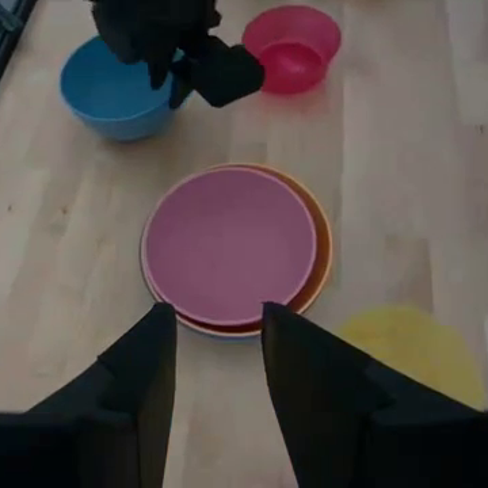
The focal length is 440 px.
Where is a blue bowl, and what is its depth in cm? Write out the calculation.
Pixel: (113, 90)
Edges: (62, 67), (169, 121)
Span in the image = sqrt((169 - 62)^2 + (121 - 67)^2) = 120 px
Actual span: about 14.5 cm
Distance = focal length * actual span / span in the image = 440 * 14.5 / 120 = 53.2 cm
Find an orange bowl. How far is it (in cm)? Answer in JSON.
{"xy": [320, 244], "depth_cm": 37.6}
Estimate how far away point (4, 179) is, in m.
0.54
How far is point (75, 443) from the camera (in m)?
0.04
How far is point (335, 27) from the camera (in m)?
0.56
